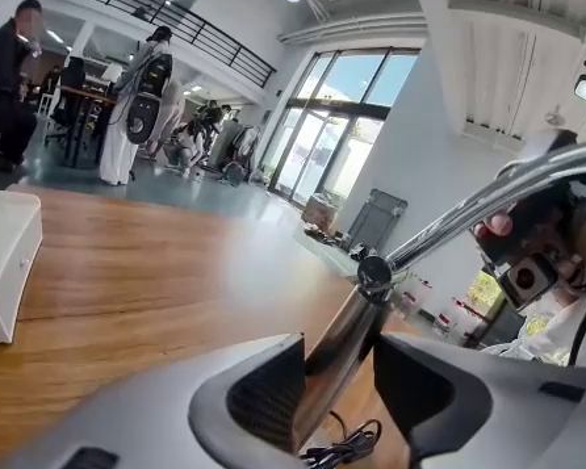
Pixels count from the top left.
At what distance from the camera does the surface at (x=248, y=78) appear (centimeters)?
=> ~535.6 centimeters
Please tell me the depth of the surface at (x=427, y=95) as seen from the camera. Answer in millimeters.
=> ~2503 millimeters
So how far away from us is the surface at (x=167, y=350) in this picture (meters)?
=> ~0.248 meters
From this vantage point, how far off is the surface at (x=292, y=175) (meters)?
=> ~5.045 meters
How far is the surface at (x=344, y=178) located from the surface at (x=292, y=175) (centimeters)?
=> ~154.6 centimeters
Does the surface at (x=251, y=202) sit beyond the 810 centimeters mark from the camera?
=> no
